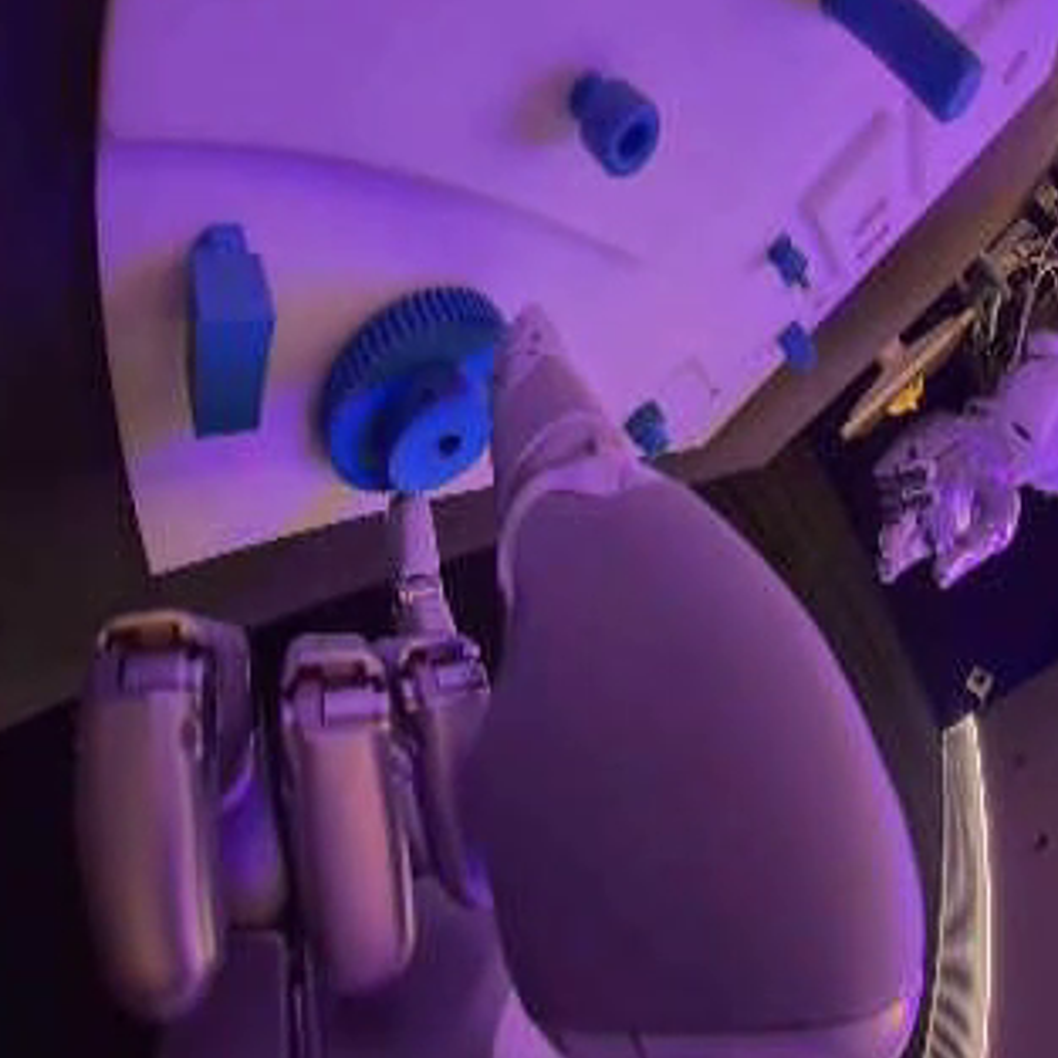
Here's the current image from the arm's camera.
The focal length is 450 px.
If the gear tows the blue block at [231, 332] behind it, which way is the pair heading in the image, left or right? Format: JSON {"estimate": "right"}
To guard the blue block at [231, 332] against a sideways collision with the gear, on which side of the blue block at [231, 332] should a bumper go, left or right? Format: JSON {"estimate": "right"}
If a grayscale depth render shows close things white and distant things black, which would be blacker, the gear or the blue block at [231, 332]? Format: JSON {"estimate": "the gear"}
